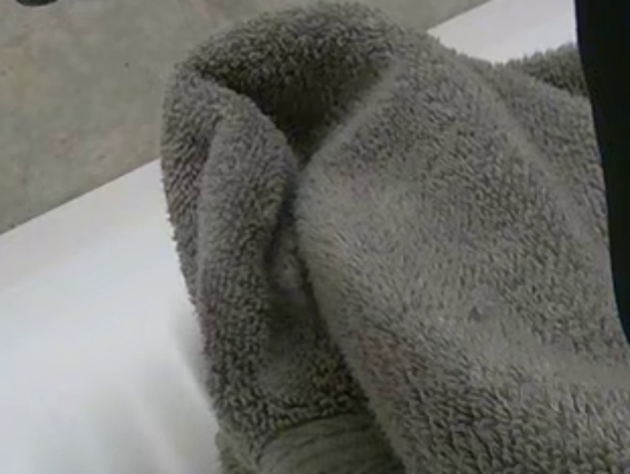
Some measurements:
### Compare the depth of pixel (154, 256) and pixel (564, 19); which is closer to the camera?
pixel (154, 256)

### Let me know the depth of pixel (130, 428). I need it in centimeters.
31.6 cm

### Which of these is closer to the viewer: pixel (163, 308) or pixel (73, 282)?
pixel (163, 308)

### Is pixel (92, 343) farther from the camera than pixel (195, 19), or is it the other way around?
pixel (195, 19)

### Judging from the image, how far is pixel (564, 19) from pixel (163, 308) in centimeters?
45.3 cm

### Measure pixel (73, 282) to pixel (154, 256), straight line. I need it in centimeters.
5.5 cm

